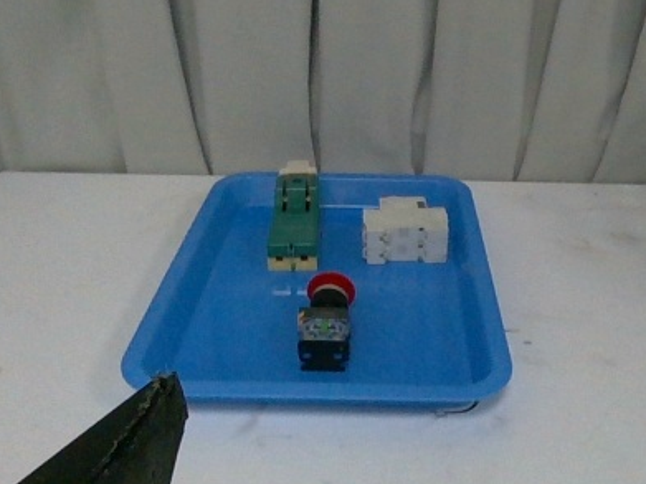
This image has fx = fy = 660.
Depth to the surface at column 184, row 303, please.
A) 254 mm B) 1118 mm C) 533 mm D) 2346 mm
C)
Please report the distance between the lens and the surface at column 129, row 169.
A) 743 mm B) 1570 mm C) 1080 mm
A)
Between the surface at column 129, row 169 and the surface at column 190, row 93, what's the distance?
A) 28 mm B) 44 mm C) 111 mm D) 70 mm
C)
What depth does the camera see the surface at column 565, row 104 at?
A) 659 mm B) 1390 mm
A)
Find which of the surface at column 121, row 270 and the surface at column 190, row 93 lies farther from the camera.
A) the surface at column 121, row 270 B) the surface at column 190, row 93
B)
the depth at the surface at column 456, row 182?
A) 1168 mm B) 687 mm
B)
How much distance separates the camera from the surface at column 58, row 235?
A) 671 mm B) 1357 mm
A)
